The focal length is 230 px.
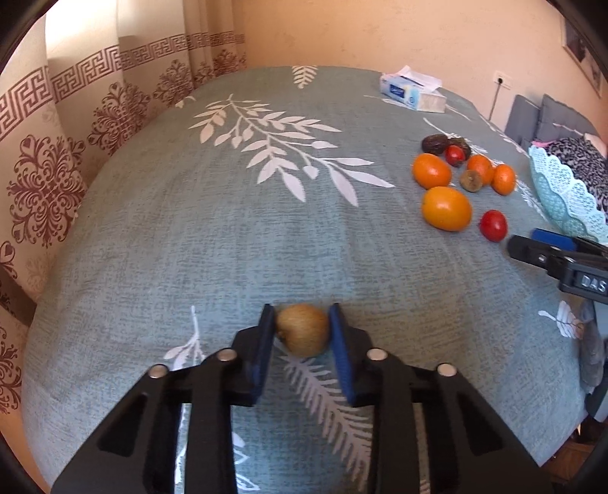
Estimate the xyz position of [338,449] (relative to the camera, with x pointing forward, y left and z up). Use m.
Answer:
(0.079, -0.017, -0.092)

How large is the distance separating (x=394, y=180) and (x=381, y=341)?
158 mm

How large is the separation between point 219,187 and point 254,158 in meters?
0.06

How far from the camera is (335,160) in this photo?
22.7 cm

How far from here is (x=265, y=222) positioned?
171 mm

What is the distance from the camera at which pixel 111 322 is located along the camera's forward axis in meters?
0.11

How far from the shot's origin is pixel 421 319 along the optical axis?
0.406ft

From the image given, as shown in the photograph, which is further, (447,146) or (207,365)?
(447,146)

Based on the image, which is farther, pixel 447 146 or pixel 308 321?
pixel 447 146

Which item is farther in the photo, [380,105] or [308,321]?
[380,105]

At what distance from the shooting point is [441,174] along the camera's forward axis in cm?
18.5

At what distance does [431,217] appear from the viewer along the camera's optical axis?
16.2cm

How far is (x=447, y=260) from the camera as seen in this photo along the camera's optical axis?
14.9 centimetres

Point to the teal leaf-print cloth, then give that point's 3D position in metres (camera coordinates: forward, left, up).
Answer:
[227, 227], at (0.166, 0.054, 0.017)

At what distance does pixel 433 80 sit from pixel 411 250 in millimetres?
432

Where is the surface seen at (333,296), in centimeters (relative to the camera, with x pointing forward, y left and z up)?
(13.5, -1.9, -2.6)

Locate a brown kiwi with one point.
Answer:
(303,330)

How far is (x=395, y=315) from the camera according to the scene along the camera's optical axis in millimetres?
126

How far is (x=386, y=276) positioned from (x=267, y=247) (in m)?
0.08
